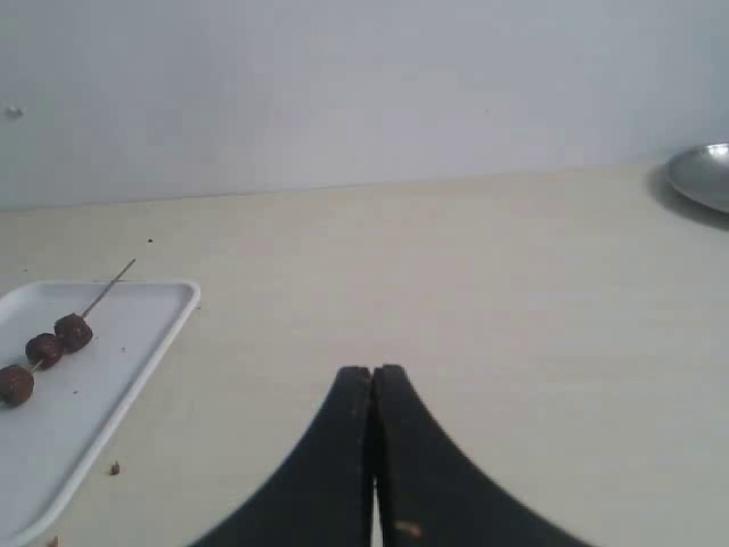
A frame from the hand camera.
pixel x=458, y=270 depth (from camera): 50.7 centimeters.
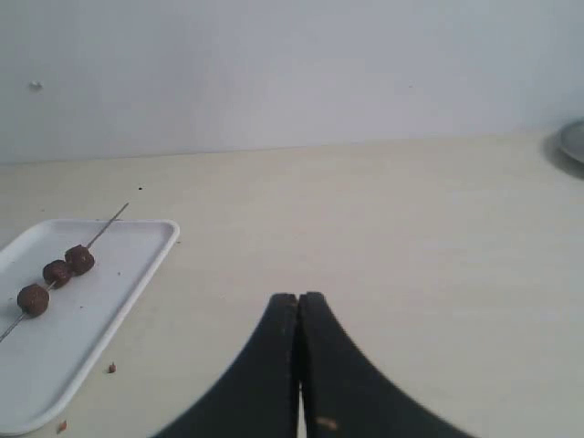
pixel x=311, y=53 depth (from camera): 60.4 centimeters.
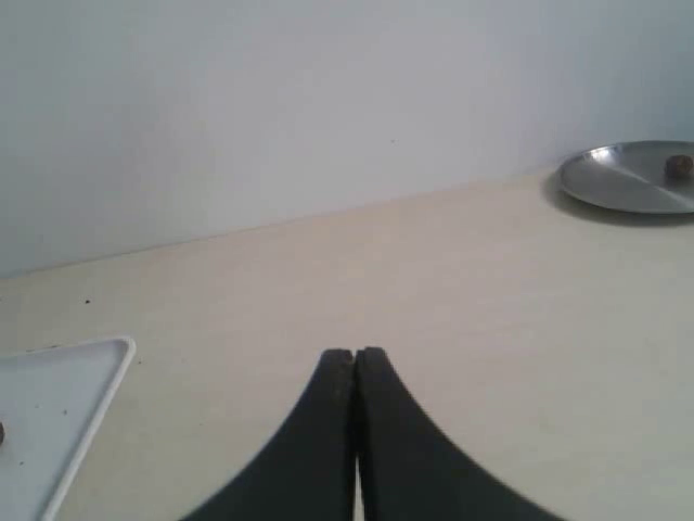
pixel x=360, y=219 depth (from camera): 66.4 centimeters.
